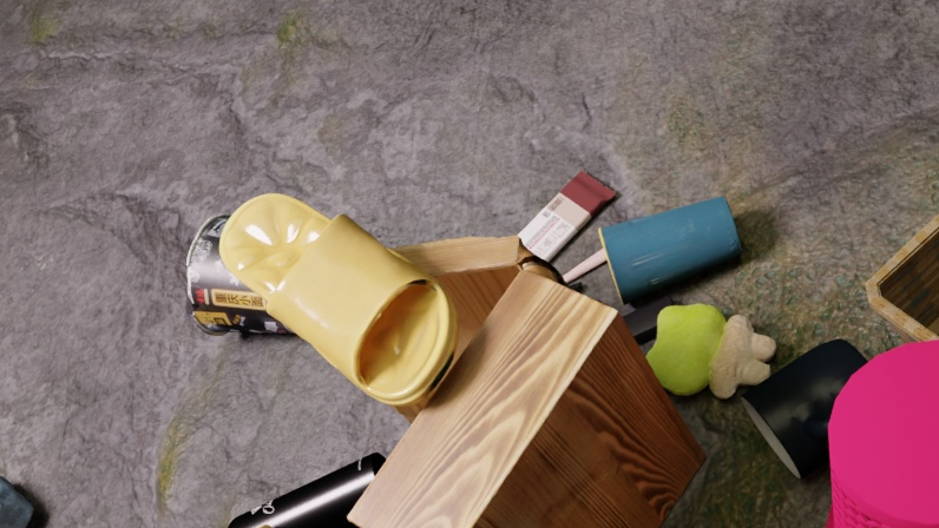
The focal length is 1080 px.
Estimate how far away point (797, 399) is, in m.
0.841
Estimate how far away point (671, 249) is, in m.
0.994
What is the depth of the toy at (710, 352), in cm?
98.5
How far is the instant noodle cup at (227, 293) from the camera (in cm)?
120.3
